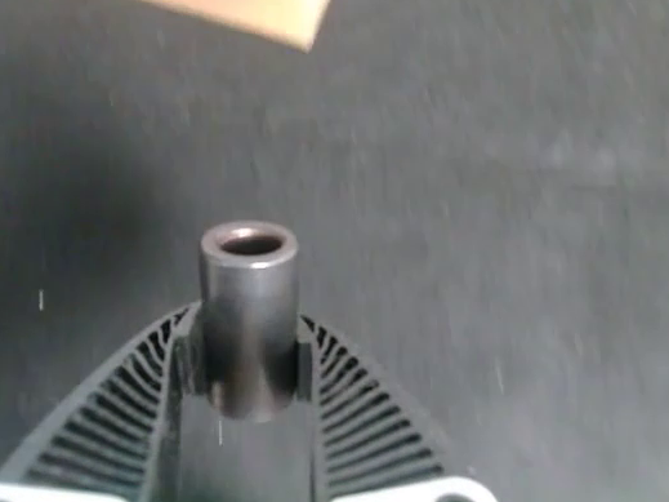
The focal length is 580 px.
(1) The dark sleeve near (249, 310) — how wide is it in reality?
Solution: ~21 millimeters
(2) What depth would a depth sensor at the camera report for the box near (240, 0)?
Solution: ~256 millimeters
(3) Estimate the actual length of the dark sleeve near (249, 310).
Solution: ~42 millimeters
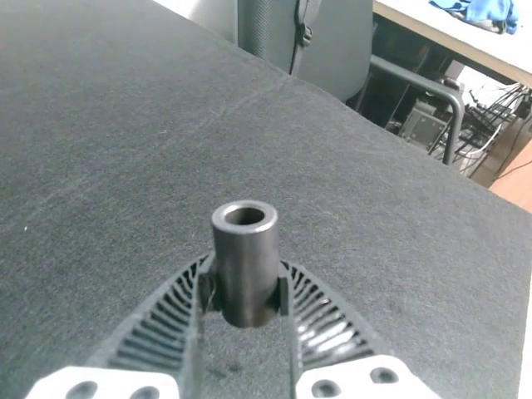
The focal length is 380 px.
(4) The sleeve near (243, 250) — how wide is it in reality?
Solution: ~19 millimeters
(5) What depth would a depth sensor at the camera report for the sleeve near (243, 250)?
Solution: ~104 millimeters
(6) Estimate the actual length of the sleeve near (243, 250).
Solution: ~40 millimeters
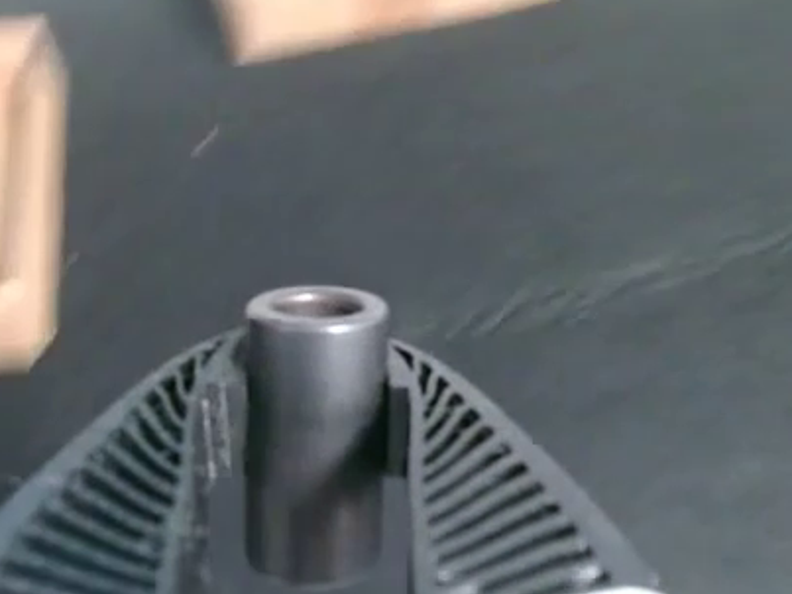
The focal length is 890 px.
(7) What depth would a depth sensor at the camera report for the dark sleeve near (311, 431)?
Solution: ~120 millimeters
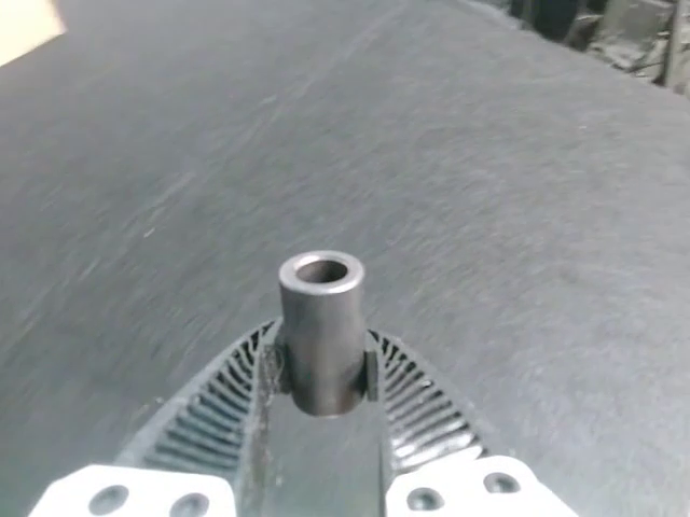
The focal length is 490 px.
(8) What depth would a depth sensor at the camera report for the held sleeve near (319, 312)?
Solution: ~108 millimeters
